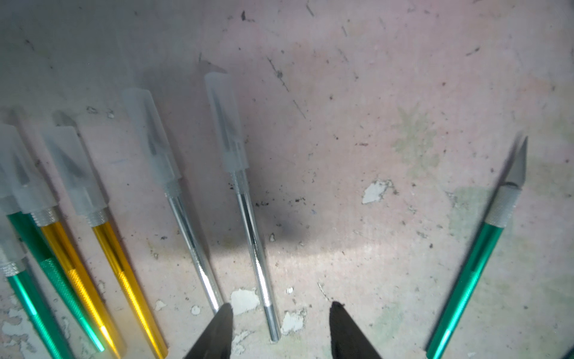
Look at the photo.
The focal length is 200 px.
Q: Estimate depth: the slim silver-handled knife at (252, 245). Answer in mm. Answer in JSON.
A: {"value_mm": 110}
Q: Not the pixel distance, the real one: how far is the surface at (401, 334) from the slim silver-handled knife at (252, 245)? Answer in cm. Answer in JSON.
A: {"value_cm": 11.6}
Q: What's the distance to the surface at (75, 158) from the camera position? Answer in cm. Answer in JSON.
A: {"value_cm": 9.7}
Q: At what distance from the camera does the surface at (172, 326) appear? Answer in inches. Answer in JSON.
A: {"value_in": 4.9}
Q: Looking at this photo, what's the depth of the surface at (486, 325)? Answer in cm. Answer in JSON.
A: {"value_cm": 13.2}
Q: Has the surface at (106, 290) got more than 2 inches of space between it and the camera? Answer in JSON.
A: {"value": true}
